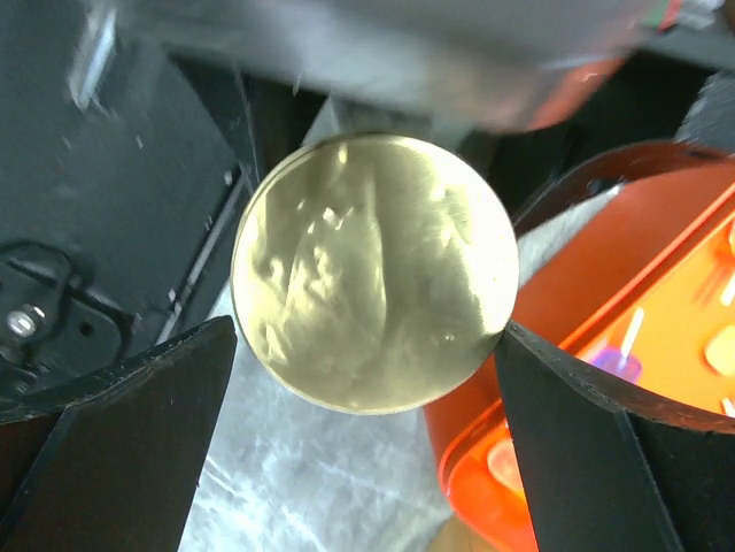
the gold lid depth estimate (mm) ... 126
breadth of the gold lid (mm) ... 80
